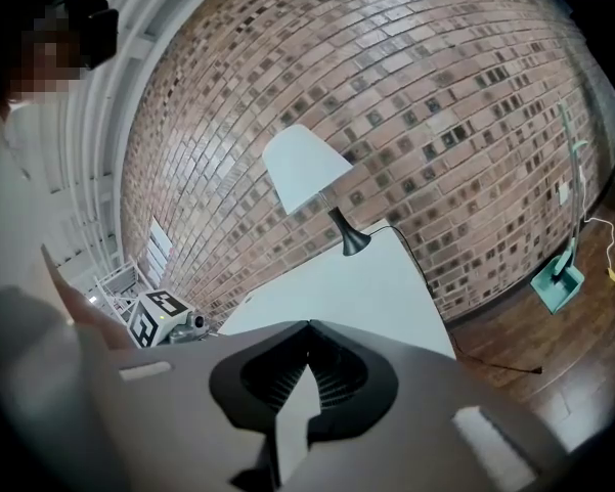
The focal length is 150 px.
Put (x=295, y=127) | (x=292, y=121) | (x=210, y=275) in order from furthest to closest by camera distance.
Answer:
(x=210, y=275) → (x=292, y=121) → (x=295, y=127)

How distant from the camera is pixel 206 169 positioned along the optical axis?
1.997ft

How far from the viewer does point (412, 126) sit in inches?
13.71

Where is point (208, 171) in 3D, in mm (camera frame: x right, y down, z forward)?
(-464, -349, 611)

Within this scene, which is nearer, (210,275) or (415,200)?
(415,200)

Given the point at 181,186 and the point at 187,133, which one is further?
the point at 181,186

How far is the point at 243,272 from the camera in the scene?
826 millimetres

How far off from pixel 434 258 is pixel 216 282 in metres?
1.22

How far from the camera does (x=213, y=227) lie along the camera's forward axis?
74.6 cm

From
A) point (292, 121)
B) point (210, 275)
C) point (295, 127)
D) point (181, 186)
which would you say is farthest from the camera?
point (210, 275)

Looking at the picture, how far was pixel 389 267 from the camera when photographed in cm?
27.7

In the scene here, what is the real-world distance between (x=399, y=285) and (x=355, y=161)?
0.41 metres

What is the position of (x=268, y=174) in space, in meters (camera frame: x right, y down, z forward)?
(-0.148, -0.272, 0.548)

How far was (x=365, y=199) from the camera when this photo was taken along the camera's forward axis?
0.49m

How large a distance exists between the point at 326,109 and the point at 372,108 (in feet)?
0.48

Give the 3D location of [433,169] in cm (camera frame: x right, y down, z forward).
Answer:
(40.3, -24.6, 38.3)

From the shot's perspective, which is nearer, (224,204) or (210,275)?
(224,204)

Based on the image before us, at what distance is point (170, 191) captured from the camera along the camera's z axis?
74.0 cm

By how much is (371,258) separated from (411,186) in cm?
30.3

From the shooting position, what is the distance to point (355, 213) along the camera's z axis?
1.717 feet

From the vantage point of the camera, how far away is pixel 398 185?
44.2 centimetres

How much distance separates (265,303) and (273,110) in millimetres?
704

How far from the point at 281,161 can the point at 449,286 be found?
80.2 cm
